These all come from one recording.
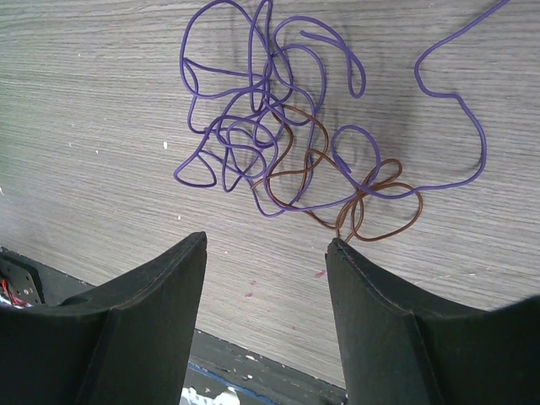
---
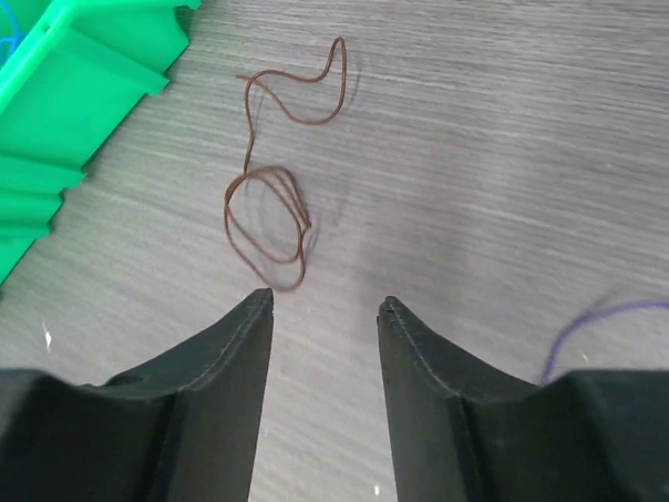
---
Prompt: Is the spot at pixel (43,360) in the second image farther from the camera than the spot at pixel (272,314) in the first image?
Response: Yes

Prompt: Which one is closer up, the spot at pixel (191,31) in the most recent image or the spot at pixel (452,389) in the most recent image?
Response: The spot at pixel (452,389) in the most recent image

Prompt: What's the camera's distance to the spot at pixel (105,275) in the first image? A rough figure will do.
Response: 36 cm

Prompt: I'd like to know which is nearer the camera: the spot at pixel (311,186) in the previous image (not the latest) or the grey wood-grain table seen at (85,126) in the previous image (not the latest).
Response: The spot at pixel (311,186) in the previous image (not the latest)

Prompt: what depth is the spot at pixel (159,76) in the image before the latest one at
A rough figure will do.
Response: 23 cm

